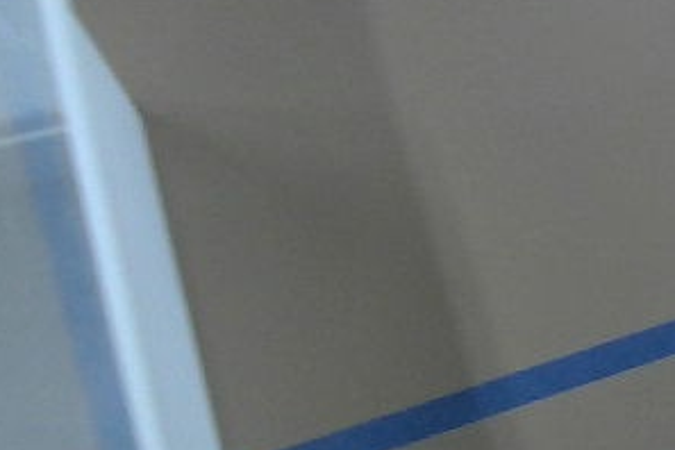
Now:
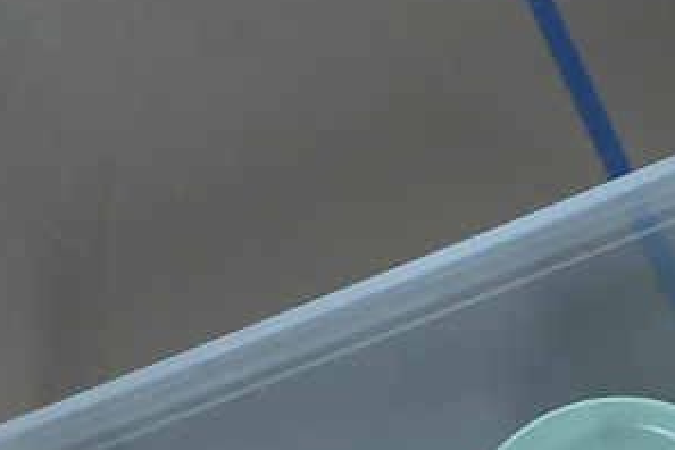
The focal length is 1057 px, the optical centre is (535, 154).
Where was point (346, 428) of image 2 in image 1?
out of view
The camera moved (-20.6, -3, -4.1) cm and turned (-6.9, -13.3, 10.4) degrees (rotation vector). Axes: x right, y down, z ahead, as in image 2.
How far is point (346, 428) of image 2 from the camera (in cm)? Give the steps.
Same point in image 1: out of view, so can't triangulate
Estimated depth ~ 37.5 cm
